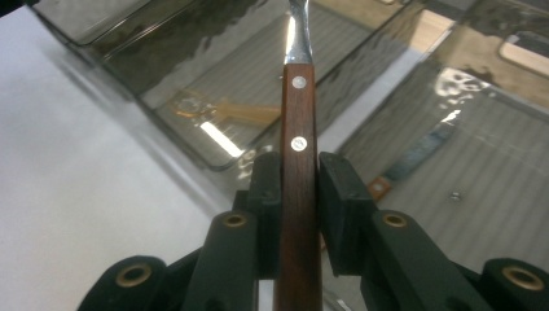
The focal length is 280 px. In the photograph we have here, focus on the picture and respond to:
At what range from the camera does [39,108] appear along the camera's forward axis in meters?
0.311

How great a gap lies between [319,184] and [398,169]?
174 mm

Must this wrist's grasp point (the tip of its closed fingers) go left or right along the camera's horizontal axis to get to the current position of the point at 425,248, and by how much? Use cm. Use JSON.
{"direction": "right", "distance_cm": 2.2}

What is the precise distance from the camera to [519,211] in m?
0.215

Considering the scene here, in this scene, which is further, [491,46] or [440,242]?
[491,46]

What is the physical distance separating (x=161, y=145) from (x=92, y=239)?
0.098 metres

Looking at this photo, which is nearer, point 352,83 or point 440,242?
point 440,242

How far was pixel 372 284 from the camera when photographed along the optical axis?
0.218 feet

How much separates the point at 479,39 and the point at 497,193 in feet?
0.453

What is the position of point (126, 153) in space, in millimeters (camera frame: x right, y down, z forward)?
(-144, -2, 273)

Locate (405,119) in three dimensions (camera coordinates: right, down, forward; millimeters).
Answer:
(123, -33, 261)

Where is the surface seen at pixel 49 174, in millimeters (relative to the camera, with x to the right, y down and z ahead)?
(-215, 18, 268)

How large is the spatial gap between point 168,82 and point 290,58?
0.223m

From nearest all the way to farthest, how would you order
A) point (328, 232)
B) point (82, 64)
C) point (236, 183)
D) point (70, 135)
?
point (328, 232)
point (236, 183)
point (70, 135)
point (82, 64)

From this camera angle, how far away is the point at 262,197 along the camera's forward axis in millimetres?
70

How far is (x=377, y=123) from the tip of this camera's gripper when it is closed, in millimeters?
116

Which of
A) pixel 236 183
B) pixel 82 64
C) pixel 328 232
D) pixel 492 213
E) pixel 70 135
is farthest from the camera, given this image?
pixel 82 64

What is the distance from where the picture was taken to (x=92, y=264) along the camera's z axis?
22.3 centimetres

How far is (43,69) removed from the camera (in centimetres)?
34.2

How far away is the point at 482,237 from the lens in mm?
208

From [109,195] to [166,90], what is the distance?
116mm

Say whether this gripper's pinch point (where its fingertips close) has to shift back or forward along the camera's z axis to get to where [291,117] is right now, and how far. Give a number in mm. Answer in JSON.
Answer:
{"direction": "back", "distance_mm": 20}

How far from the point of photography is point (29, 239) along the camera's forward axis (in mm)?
238

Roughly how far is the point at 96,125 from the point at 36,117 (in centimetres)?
7.5

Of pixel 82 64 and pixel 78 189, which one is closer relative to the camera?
pixel 78 189

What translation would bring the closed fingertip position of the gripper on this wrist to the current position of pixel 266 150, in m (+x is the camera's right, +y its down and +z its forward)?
(-0.014, -0.010, 0.080)

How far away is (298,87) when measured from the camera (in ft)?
0.314
